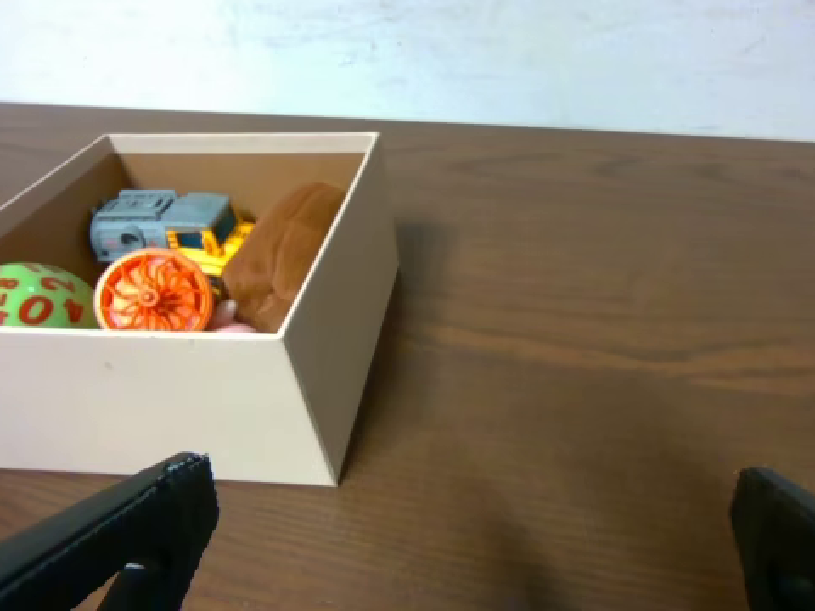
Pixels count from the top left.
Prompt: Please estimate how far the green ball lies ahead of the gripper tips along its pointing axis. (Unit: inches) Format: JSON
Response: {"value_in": 5.8}

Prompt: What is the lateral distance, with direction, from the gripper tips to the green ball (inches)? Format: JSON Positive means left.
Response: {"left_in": 7.8}

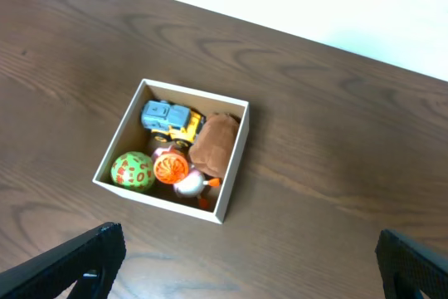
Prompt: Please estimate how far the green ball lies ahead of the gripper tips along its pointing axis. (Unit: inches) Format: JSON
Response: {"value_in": 10.6}

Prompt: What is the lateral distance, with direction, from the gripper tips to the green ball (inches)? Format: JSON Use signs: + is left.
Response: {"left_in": 6.8}

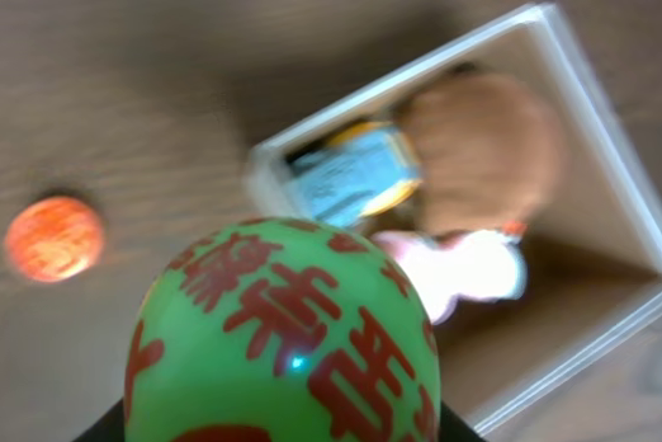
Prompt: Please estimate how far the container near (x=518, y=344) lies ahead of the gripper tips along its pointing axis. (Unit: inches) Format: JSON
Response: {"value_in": 5.0}

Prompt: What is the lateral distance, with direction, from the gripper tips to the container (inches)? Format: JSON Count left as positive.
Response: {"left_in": -6.0}

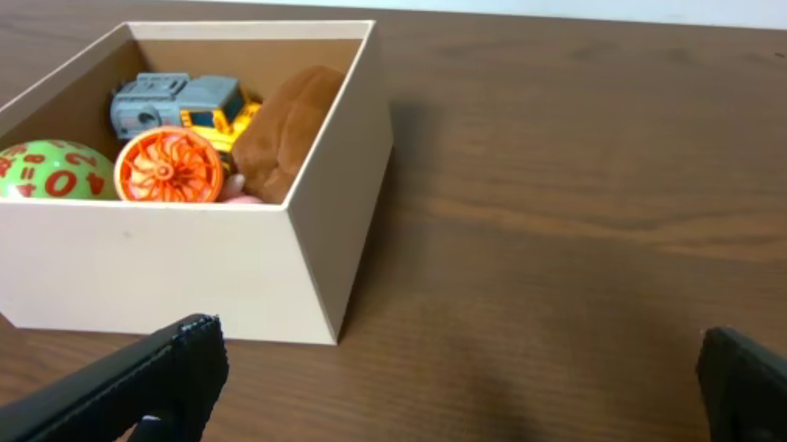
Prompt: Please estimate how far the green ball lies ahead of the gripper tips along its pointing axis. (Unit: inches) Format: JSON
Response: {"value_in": 5.8}

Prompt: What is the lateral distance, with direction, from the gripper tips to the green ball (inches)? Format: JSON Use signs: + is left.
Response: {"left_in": 7.8}

